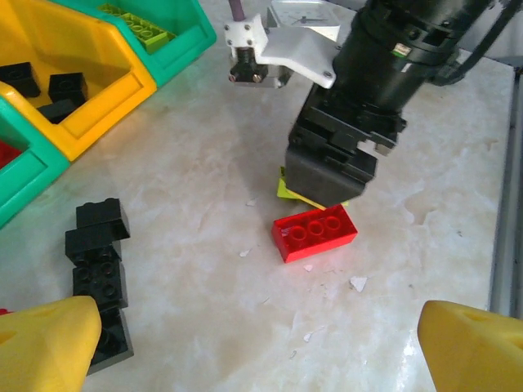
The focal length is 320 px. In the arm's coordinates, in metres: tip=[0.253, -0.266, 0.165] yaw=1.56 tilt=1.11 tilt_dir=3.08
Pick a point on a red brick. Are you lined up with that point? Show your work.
Red brick: at (315, 232)
Going straight down, the gripper lands at: (233, 385)
Offset right in the picture ≈ 0.061 m
Offset up in the picture ≈ 0.111 m
Picture right, in the arm's axes = (cos(yaw), sin(yaw)) = (cos(1.56), sin(1.56)) = (0.011, 1.000)
Picture up, in the arm's axes = (-sin(yaw), cos(yaw)) = (-1.000, 0.011)
Move = offset right × picture right + offset up × picture up = 0.061 × (0.011, 1.000) + 0.111 × (-1.000, 0.011) = (-0.110, 0.062) m
Target = tip + move = (0.253, -0.266) + (-0.110, 0.062) = (0.143, -0.204) m
Distance to move = √((-0.110)² + 0.062²) = 0.126 m
Lined up (within 0.02 m)? 0.126 ≥ 0.02, so no
